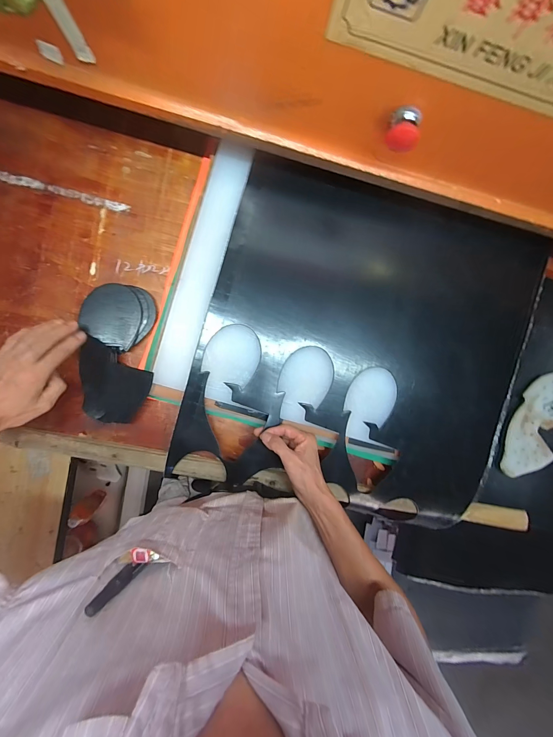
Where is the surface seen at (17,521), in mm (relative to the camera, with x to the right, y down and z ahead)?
(-614, 362, 714)

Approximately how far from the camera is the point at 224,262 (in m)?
0.496

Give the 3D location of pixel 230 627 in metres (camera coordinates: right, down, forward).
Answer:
(-0.034, 0.191, 0.222)

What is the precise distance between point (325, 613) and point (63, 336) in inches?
18.46

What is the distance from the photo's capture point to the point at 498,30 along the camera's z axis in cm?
25.6

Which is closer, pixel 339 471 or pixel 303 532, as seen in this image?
pixel 303 532

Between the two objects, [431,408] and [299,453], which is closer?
[299,453]

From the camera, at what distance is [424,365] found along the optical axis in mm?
549

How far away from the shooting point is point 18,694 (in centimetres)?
19.2

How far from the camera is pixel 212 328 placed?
1.642ft

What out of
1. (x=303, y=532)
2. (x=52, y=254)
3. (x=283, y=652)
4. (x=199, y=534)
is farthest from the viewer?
(x=52, y=254)

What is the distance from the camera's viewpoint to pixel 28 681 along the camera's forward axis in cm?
19.9

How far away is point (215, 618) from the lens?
23.1cm

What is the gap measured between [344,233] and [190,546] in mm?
513

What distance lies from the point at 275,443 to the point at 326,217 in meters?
0.387

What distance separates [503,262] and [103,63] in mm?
676

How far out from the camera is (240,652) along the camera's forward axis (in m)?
0.195

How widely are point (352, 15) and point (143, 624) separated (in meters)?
0.539

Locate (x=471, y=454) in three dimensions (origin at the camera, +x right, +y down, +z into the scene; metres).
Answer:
(0.362, 0.159, 0.558)

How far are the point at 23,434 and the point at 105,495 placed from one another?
32.18 inches

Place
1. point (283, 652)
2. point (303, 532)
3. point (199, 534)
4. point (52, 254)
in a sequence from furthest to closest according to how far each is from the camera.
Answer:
point (52, 254) > point (303, 532) > point (199, 534) > point (283, 652)

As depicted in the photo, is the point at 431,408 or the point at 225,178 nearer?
the point at 225,178

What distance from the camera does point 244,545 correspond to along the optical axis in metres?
0.311
